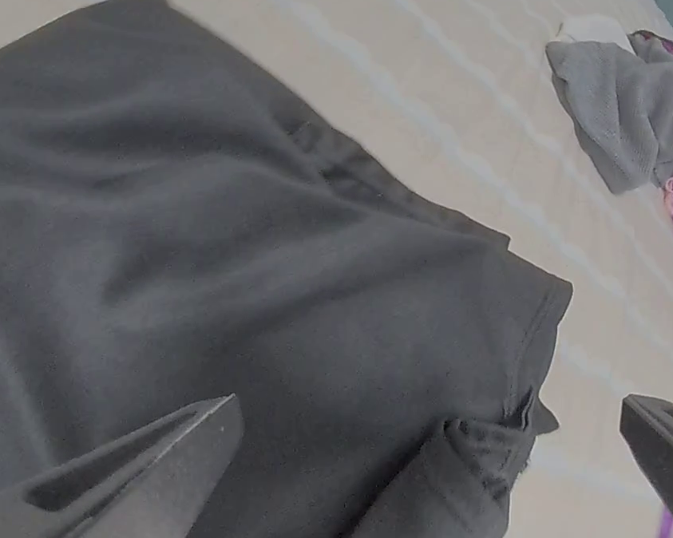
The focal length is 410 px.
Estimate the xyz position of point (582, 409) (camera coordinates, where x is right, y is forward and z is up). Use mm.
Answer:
(170, 260, -108)

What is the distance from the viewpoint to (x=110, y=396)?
0.130 meters

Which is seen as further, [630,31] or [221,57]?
[630,31]

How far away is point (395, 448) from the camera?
174 mm

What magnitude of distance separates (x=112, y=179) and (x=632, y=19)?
87.1 cm

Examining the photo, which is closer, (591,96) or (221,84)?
(221,84)

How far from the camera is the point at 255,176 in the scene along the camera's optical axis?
0.164 meters

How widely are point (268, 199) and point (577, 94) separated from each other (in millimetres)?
306

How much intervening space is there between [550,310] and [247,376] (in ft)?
0.597

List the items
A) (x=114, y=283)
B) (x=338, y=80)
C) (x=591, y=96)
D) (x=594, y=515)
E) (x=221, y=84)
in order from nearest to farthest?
1. (x=114, y=283)
2. (x=221, y=84)
3. (x=338, y=80)
4. (x=594, y=515)
5. (x=591, y=96)

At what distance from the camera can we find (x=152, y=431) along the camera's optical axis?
86mm

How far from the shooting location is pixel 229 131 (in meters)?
0.165

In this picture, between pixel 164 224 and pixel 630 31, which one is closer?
pixel 164 224

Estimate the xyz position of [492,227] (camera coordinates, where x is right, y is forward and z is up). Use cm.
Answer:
(9.7, 24.6, 2.5)

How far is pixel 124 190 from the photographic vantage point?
144 mm

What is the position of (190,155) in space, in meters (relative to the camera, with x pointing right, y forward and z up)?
(-0.058, 0.157, 0.042)

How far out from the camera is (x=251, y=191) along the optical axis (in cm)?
16.3

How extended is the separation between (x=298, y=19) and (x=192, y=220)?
13.1cm

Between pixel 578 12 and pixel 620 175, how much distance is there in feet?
0.858

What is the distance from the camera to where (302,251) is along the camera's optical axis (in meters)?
0.170

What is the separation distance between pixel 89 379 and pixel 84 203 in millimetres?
58

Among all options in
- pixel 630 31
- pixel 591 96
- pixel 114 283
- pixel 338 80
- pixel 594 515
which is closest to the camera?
pixel 114 283

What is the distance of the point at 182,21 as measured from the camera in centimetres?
16.7
